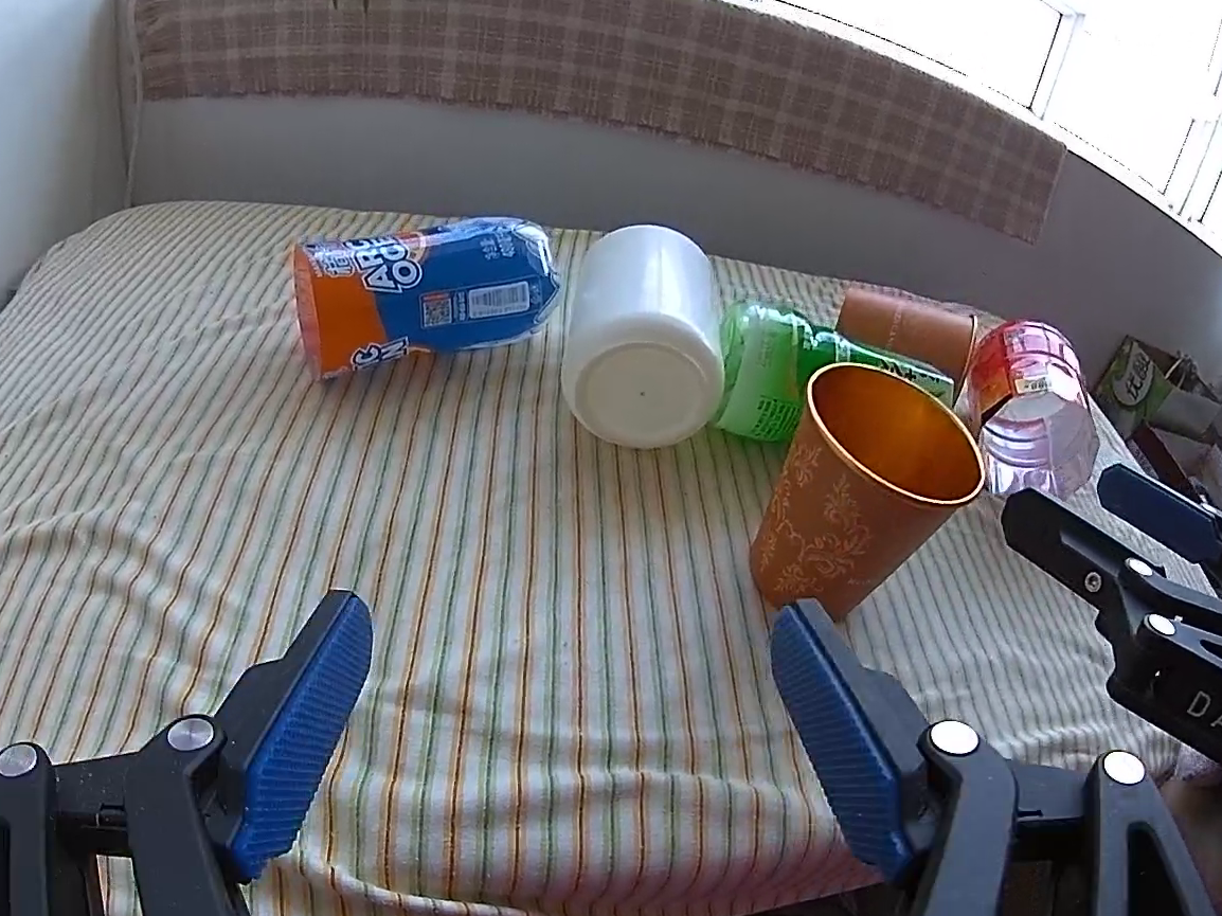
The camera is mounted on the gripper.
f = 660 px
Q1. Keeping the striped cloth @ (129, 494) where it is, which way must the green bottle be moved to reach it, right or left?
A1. left

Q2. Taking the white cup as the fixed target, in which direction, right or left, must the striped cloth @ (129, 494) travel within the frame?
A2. right

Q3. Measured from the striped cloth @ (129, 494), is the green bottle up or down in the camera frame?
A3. up

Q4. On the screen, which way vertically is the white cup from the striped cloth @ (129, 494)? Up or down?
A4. up

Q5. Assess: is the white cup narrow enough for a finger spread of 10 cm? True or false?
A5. true

